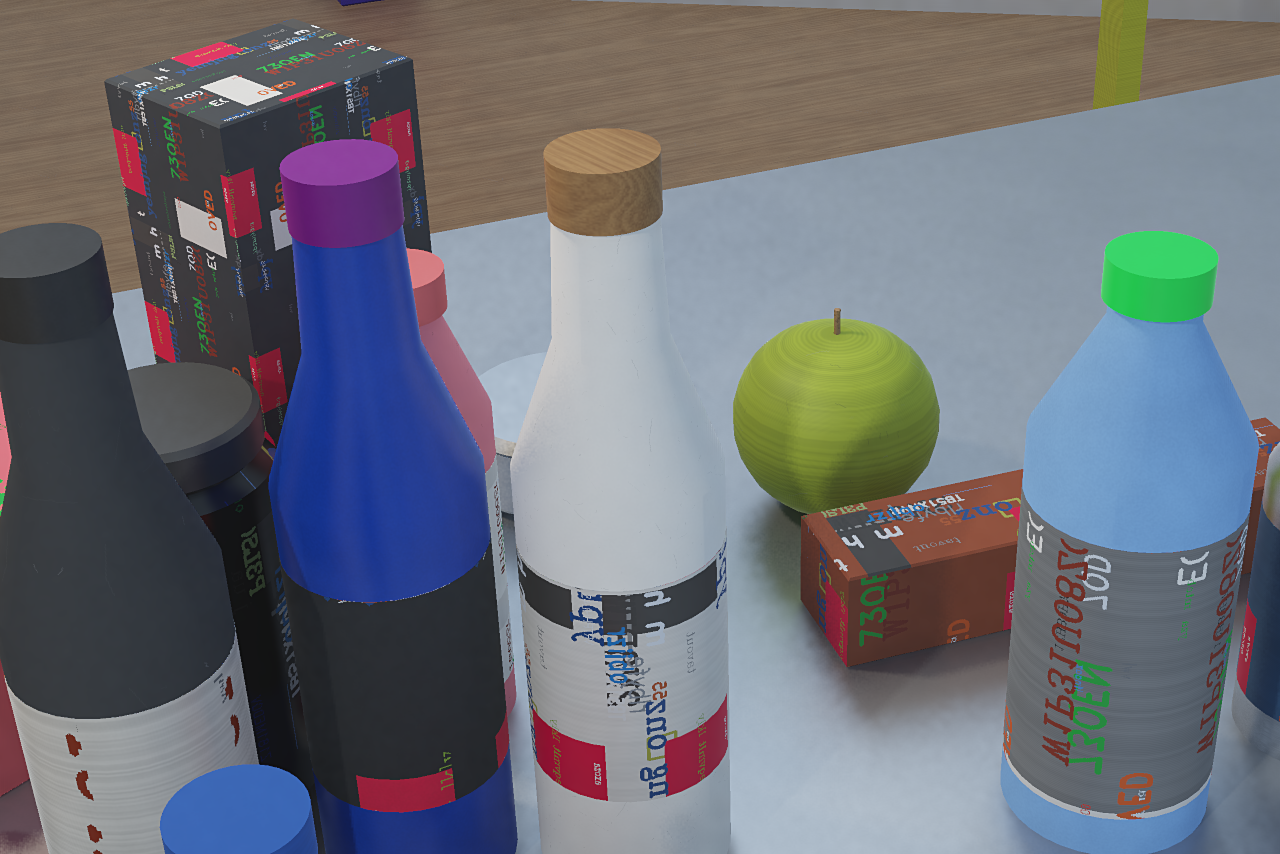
[INFO] the spot at 523,405 vs the spot at 1098,673 closest: The spot at 1098,673
[INFO] the bottle at 1128,564 depth estimate: 0.547 m
[INFO] distance camera to the spot at 578,174: 0.488 m
[INFO] depth to the spot at 1162,17: 3.457 m
[INFO] distance from the spot at 578,174 to the bottle at 1128,564: 0.191 m
[INFO] lens-to-spot at 665,653 distance: 0.546 m
[INFO] distance from the spot at 523,405 to the spot at 324,122: 0.200 m
[INFO] camera depth of the spot at 732,833: 0.616 m
